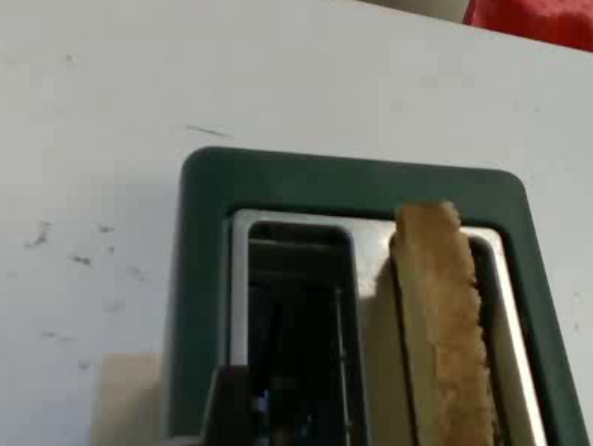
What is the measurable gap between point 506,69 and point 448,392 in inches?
18.76

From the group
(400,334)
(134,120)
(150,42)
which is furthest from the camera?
(150,42)

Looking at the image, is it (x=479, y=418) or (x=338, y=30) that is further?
(x=338, y=30)

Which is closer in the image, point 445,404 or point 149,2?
point 445,404

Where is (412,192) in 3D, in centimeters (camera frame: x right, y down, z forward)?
(4.2, -1.1, 33.0)

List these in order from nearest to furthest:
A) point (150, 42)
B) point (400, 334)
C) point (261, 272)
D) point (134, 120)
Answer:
point (400, 334) → point (261, 272) → point (134, 120) → point (150, 42)

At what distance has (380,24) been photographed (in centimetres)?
67.3

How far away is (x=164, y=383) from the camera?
0.29m

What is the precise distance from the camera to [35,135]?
0.55 metres

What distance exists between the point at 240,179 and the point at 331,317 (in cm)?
6.0

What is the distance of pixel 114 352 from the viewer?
46.3 cm

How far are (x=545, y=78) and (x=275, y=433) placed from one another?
39.7 cm

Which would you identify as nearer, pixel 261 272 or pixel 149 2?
pixel 261 272

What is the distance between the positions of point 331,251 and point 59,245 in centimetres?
23.0

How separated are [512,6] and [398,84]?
0.799ft

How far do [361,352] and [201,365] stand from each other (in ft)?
0.16

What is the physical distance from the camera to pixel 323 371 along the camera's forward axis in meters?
0.34

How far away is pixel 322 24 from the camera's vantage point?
2.177ft

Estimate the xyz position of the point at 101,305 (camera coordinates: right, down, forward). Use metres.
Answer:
(-0.104, 0.044, 0.480)

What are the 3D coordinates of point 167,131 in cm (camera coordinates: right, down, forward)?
(-8.1, -5.8, 57.2)

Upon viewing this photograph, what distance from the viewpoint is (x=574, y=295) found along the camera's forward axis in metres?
0.53

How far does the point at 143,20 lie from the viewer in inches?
25.19

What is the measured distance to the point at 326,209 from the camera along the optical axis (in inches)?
12.64
